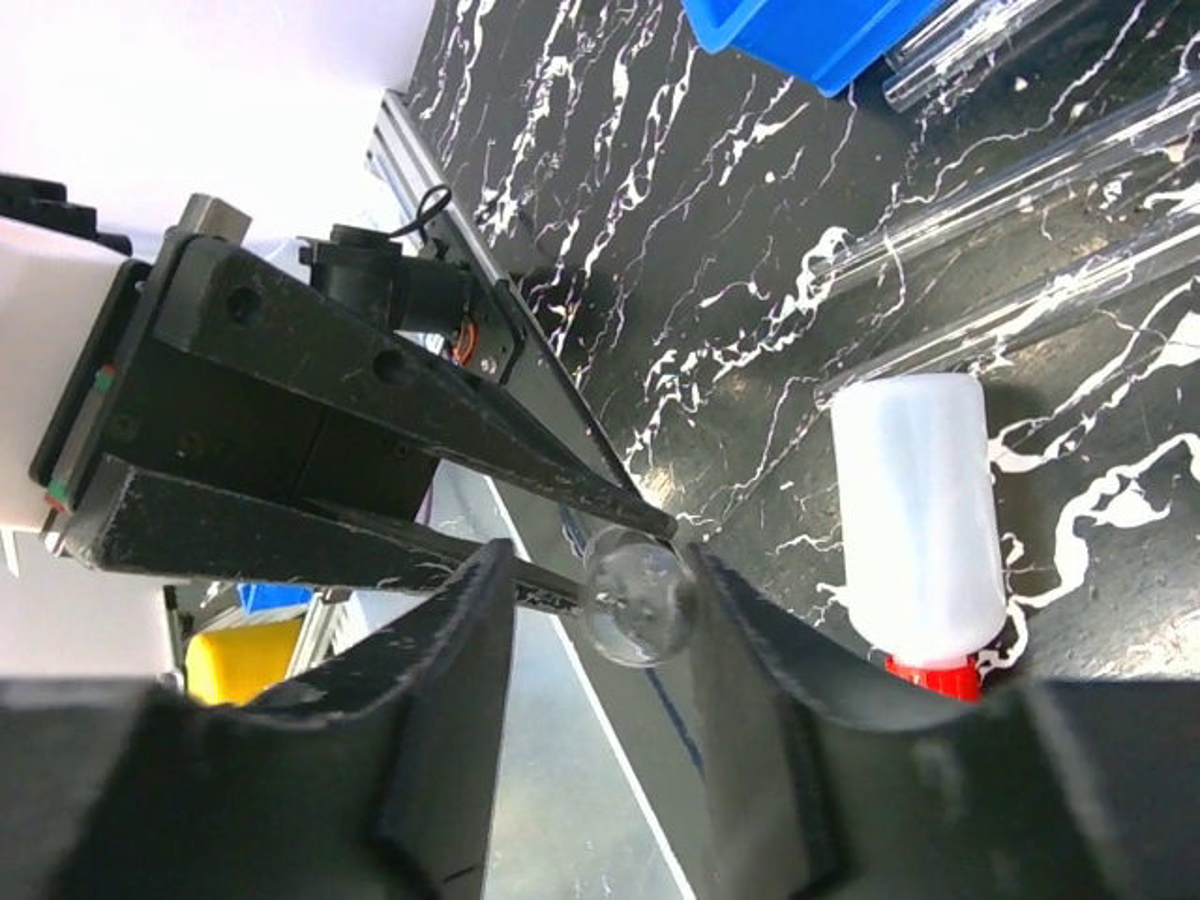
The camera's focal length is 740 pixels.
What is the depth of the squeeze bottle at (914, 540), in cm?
28.0
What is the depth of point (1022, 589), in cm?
29.4
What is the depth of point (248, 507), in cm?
15.3
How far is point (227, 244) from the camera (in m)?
0.142
